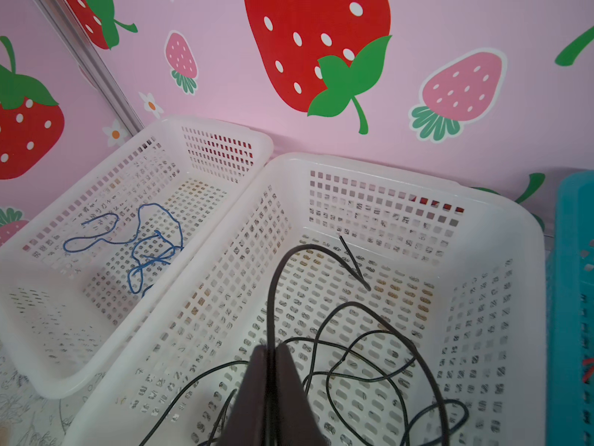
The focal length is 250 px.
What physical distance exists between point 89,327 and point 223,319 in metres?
0.195

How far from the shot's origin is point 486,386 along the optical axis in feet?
0.618

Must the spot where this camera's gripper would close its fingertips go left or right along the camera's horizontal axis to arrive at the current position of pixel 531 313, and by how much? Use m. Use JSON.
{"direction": "right", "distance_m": 0.166}

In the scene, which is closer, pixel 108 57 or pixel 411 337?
pixel 411 337

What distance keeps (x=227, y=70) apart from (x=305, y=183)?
218mm

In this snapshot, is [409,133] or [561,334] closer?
[561,334]

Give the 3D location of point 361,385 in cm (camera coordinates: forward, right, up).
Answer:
(25.7, 6.1, -14.9)

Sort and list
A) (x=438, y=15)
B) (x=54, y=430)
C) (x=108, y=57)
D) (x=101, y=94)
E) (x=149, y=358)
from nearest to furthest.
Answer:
(x=149, y=358)
(x=438, y=15)
(x=54, y=430)
(x=108, y=57)
(x=101, y=94)

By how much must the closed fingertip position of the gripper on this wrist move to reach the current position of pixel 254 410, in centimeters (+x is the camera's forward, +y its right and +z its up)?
(-3.1, 0.0, 0.3)

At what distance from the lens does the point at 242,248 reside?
288mm

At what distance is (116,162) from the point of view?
38.2 cm

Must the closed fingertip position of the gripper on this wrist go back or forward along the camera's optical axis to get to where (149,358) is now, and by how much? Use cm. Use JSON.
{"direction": "forward", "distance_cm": 11.6}

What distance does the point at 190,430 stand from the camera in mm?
247

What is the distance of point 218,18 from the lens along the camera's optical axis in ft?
1.057

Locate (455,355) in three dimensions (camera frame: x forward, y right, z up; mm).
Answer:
(236, 135, -108)

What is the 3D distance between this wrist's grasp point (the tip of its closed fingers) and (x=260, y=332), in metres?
0.217

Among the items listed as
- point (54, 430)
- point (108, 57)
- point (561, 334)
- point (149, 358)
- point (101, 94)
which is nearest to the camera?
point (561, 334)

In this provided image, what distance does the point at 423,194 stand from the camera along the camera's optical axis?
26.7 cm

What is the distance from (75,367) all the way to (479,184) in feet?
1.602

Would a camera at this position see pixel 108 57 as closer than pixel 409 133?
No

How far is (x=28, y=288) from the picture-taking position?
0.295 meters

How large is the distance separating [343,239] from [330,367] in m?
0.148

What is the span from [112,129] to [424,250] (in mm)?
686

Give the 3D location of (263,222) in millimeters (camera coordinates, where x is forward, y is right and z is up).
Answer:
(310, -44, 1)

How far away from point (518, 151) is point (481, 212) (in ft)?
0.344

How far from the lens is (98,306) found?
1.121 ft

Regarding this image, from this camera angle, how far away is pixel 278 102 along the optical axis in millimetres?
379
